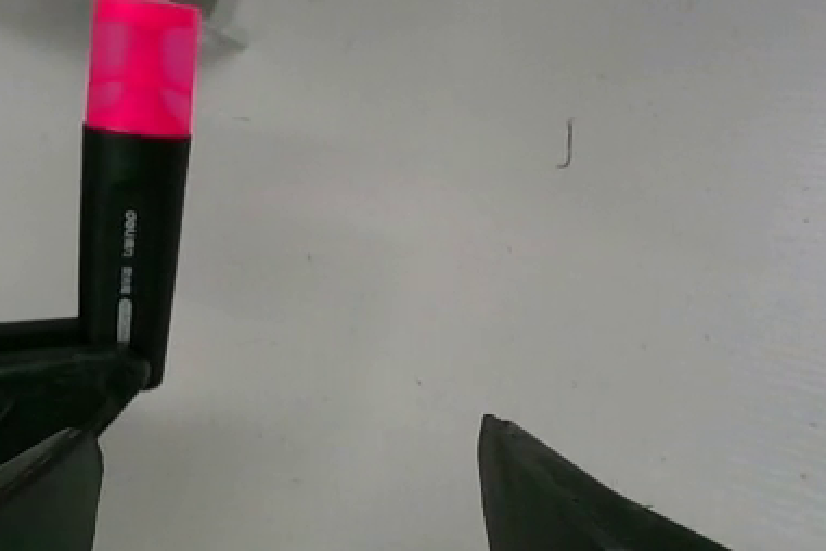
How far forward, along the gripper's axis, is the pink cap from the tips of the jaws?
10.7 cm.
What side-to-side motion aligns the claw with the pink cap?
Left by 3.8 cm.
